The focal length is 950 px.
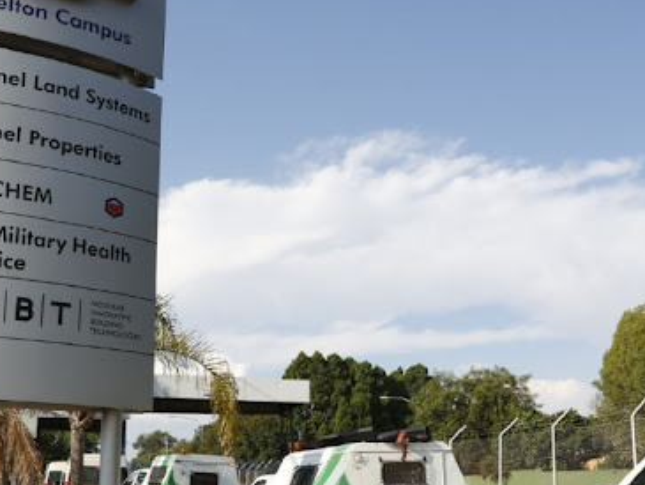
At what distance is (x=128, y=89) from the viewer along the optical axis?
10.3m

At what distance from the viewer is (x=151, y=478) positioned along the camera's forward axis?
21.7 meters

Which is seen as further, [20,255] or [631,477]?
[20,255]

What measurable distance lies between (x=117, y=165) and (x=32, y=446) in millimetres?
18535

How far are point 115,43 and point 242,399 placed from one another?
32.1m

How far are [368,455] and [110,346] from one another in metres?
3.20

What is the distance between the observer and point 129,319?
9.75 m

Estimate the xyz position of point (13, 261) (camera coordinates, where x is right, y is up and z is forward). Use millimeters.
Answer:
(-2970, -181, 9065)

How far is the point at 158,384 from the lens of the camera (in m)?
39.7

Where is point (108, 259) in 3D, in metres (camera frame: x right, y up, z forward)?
(-2.18, -0.18, 9.66)

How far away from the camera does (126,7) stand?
10.5 metres

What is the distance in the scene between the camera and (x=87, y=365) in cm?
931

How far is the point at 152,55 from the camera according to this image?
10.7 m

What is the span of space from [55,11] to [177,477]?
12679mm

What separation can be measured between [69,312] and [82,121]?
1.98 meters

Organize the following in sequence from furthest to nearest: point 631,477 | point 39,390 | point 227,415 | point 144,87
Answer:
point 227,415
point 144,87
point 39,390
point 631,477

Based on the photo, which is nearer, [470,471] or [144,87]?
[144,87]

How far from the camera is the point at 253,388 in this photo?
135 feet

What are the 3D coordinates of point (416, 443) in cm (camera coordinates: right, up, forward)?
(109, -235, 1101)

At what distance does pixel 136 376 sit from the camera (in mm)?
9729

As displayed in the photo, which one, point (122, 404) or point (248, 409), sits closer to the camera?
point (122, 404)

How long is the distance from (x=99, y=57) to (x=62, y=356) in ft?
10.6

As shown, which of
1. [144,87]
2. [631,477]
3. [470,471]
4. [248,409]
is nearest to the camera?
[631,477]
